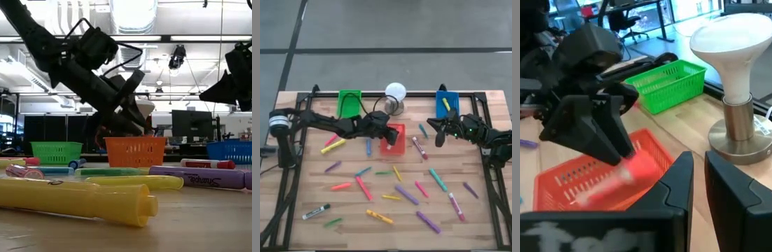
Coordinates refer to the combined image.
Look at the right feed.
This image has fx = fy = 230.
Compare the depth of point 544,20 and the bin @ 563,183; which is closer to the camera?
Point 544,20, I think.
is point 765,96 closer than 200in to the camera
yep
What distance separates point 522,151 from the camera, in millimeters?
Looks like 482mm.
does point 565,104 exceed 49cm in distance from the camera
nope
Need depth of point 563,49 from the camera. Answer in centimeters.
Point 563,49 sits about 24.6cm away.
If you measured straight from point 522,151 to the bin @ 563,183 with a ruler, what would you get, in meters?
That's roughly 0.218m.
